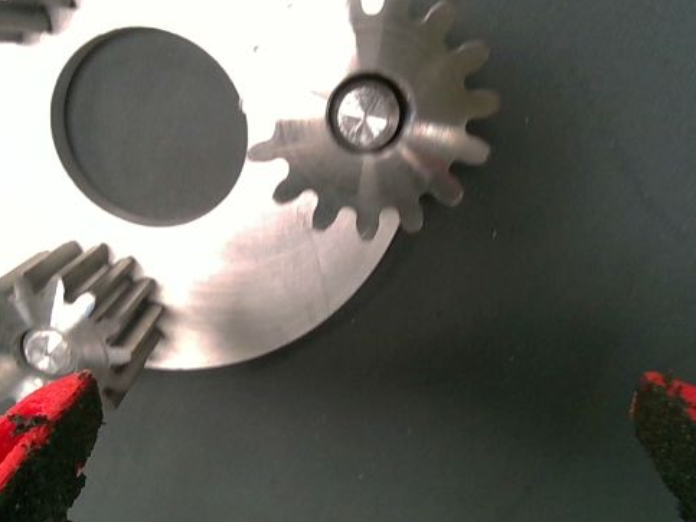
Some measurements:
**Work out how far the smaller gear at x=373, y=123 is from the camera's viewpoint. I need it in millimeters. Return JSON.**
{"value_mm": 111}

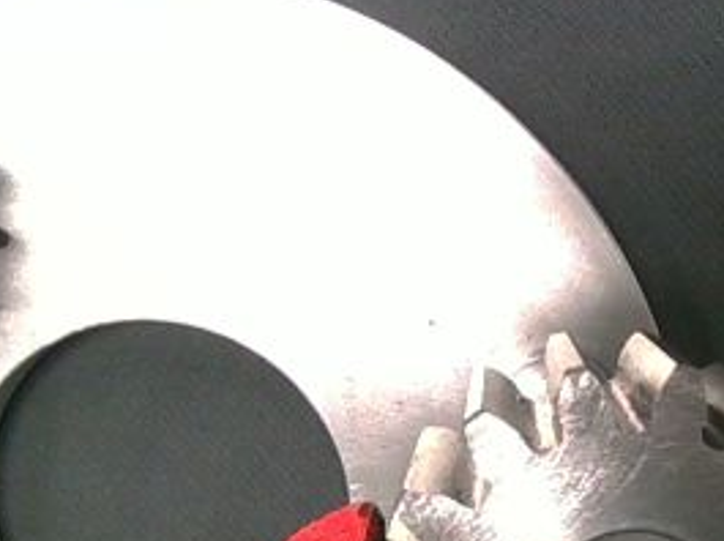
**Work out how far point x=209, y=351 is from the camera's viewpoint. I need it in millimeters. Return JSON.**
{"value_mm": 142}

